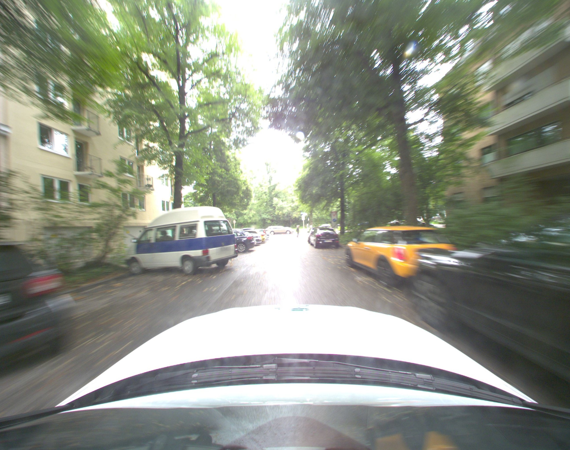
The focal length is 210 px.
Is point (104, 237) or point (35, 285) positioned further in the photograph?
point (104, 237)

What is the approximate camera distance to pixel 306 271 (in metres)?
6.88

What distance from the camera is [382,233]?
5.67 metres

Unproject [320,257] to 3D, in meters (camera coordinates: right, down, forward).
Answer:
(1.48, 1.57, 10.11)

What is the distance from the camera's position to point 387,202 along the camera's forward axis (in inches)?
593

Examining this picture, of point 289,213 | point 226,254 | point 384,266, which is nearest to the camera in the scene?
point 384,266

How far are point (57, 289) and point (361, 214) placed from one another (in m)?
15.1

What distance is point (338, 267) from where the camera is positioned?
24.4ft

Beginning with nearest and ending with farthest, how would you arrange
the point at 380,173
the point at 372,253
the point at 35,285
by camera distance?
1. the point at 35,285
2. the point at 372,253
3. the point at 380,173

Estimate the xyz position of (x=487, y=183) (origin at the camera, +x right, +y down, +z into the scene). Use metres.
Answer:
(13.68, -2.71, 14.70)

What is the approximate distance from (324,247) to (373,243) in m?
9.14

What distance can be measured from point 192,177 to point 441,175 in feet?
54.8

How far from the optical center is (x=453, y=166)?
49.7 feet

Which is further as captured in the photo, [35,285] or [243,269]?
[243,269]

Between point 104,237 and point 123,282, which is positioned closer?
point 123,282

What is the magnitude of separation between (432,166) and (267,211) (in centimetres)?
6587

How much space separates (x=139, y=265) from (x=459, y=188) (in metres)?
21.8

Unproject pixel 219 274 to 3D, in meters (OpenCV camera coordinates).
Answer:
(-2.29, 1.65, 7.02)

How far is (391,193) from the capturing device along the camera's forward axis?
45.7 ft

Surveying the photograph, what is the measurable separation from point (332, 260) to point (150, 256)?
7.09 m

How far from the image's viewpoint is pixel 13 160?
33.7ft

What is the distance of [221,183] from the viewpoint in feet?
66.4

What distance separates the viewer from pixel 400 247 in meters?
4.94
